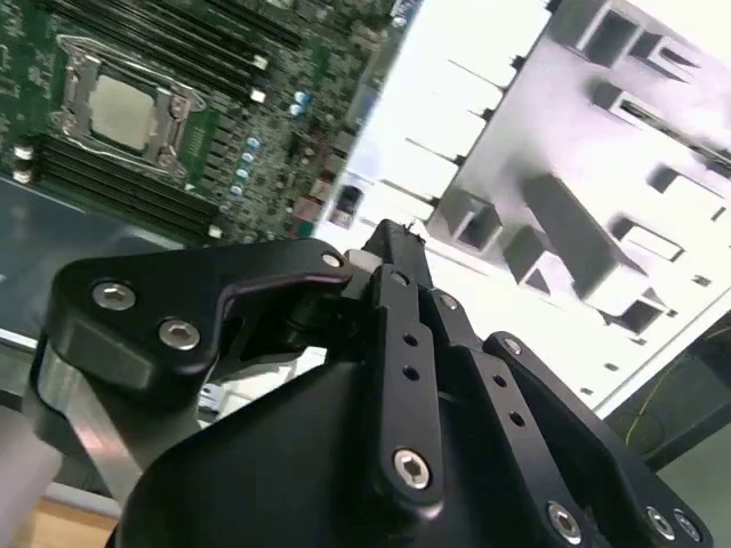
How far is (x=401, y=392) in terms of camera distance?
0.077 meters

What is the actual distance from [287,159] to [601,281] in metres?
0.230

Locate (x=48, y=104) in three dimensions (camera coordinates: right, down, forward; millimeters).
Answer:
(-230, -122, 327)

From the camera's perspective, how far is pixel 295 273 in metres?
0.101

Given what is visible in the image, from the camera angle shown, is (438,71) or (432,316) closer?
(432,316)

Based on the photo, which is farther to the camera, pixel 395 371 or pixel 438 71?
pixel 438 71

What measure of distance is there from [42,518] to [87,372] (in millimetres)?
1150

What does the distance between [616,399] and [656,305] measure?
17.0 cm

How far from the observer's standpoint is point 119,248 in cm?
36.1

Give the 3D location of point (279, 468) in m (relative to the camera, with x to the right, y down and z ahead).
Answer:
(-0.012, 0.028, 0.063)

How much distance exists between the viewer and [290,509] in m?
0.058

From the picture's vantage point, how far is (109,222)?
0.370 meters

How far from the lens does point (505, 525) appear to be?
67 millimetres

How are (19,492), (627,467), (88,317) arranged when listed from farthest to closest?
(19,492), (627,467), (88,317)

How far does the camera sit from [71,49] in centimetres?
30.5

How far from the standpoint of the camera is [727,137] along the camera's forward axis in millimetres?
330

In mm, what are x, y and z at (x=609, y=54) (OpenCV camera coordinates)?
(152, -135, 277)

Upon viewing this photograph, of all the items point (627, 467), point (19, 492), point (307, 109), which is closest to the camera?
point (627, 467)

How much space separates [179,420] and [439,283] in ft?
1.183

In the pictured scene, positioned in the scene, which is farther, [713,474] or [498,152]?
[713,474]

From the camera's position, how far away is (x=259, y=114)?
1.067ft

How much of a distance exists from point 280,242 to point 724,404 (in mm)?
2043

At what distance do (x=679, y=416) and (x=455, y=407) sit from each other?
1.989 metres
